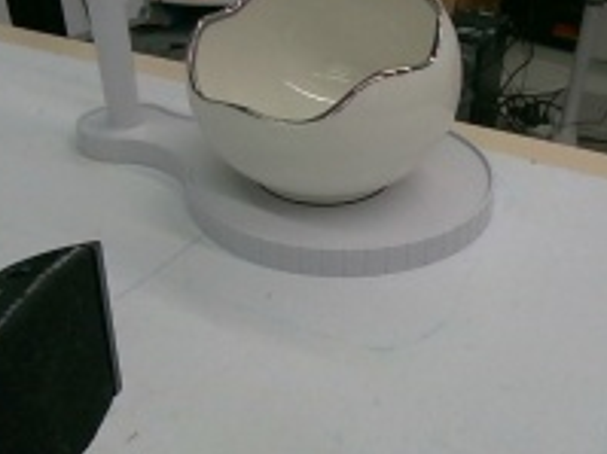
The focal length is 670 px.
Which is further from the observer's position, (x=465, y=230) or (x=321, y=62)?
(x=321, y=62)

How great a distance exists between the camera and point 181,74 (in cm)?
58.6

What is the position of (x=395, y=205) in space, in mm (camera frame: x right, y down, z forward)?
(46, -11, 331)

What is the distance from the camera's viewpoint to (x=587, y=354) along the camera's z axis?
0.258m

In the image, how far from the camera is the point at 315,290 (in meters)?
0.295

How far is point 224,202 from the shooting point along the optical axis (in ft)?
1.097

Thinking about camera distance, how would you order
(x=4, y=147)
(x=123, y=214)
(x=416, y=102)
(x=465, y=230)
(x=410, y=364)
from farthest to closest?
1. (x=4, y=147)
2. (x=123, y=214)
3. (x=465, y=230)
4. (x=416, y=102)
5. (x=410, y=364)

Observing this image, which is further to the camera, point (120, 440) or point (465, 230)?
point (465, 230)

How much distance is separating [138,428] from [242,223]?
115 millimetres

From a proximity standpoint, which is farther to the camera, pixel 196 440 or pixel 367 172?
pixel 367 172

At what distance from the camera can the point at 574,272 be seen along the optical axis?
304mm

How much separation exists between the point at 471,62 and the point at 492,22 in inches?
7.72

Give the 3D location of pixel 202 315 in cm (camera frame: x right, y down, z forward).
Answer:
(-4.2, 3.7, 28.3)

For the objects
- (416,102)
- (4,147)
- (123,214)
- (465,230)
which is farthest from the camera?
(4,147)

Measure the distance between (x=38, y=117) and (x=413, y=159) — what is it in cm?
27.6

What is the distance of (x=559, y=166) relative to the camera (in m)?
0.415

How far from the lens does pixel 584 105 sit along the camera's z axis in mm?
2069

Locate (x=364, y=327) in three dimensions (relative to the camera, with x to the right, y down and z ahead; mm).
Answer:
(26, 42, 275)

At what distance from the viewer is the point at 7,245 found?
12.95 inches

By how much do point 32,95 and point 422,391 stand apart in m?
0.378

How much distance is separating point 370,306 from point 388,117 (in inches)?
3.23

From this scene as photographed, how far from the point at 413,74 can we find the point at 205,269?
0.128 meters

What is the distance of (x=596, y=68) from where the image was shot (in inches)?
85.23
